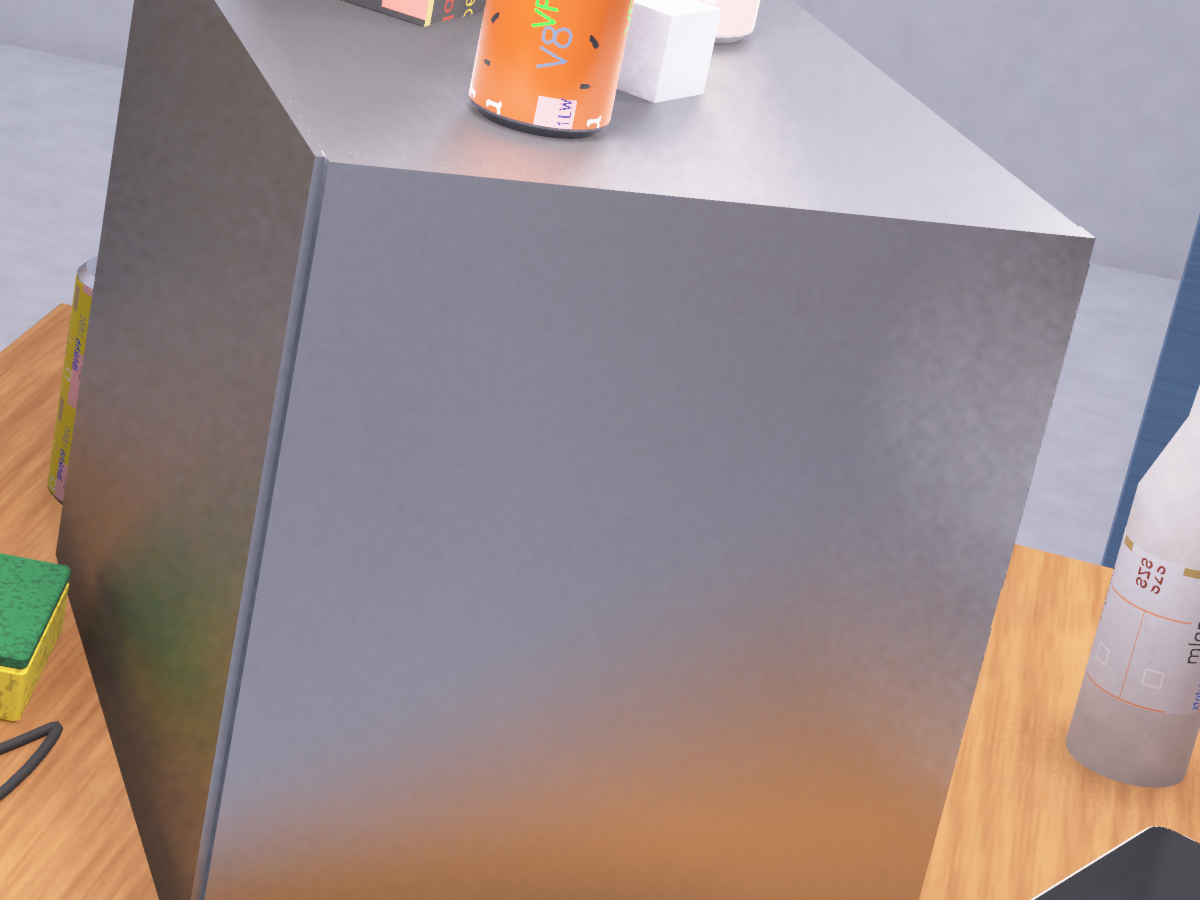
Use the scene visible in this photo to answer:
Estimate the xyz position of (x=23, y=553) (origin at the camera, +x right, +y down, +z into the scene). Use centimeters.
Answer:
(-27.6, 5.0, 143.4)

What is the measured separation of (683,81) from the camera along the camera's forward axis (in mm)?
1178

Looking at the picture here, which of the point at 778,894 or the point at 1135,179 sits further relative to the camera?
the point at 1135,179

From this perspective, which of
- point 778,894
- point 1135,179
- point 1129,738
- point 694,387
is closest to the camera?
point 694,387

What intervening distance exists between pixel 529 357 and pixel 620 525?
79 millimetres

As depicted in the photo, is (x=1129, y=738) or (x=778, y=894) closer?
(x=778, y=894)

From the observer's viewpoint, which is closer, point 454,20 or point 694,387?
point 694,387

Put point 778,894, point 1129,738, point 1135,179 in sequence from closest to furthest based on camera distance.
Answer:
point 778,894, point 1129,738, point 1135,179

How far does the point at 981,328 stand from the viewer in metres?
1.109

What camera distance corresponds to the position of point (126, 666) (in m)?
1.260

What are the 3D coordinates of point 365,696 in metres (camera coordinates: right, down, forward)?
(-0.086, 0.090, 1.096)

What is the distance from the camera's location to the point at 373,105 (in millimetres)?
1084

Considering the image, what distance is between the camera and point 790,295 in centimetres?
108.0

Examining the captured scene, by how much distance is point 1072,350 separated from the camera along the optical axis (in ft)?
14.178

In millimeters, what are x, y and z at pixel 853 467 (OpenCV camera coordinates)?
(95, 7, 1117)

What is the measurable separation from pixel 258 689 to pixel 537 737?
4.37 inches

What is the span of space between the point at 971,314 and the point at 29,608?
1.486 feet

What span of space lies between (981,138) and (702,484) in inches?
144.72

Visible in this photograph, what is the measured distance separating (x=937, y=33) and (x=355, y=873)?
3659 mm

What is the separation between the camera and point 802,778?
1.169 metres

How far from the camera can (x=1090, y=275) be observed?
4699mm

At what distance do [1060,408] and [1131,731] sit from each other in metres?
2.675

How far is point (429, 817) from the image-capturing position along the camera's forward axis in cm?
112.6
